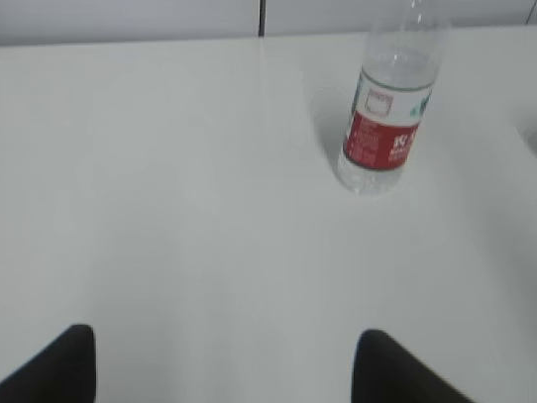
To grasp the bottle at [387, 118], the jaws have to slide right.
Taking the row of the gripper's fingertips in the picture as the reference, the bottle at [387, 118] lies above it.
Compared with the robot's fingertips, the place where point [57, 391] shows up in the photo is lower.
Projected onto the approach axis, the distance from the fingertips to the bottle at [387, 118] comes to 31.7 cm.
